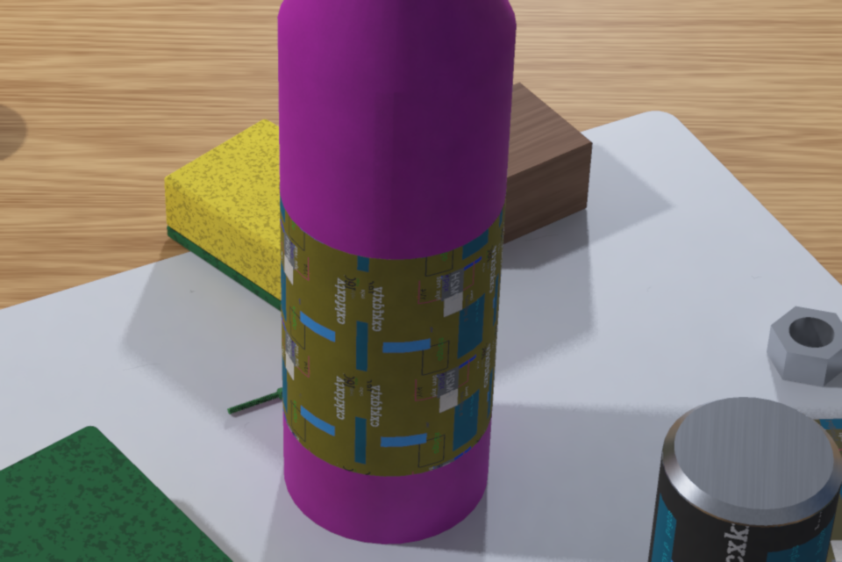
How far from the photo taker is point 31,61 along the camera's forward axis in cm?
127.0

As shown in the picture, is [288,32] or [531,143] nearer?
[288,32]

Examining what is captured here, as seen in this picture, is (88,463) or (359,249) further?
(88,463)

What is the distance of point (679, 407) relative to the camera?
1.083 metres

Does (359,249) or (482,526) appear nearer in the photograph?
(359,249)

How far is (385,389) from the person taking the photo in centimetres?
95.8

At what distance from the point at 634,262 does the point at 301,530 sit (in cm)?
23.4

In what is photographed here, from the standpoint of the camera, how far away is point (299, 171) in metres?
0.910

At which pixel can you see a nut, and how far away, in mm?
(803, 357), 1088 mm

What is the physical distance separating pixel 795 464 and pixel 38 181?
0.462m

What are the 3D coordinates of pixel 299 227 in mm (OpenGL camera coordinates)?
(-46, 20, -928)

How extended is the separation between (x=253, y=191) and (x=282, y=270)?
17.7 cm

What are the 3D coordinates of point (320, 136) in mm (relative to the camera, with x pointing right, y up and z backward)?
(-37, 53, -889)

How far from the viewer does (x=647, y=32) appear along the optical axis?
1304mm

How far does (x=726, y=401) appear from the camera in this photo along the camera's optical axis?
2.983ft

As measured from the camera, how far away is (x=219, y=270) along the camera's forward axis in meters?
1.145

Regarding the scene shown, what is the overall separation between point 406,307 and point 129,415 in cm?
19.1

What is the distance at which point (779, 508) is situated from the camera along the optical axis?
2.849 feet
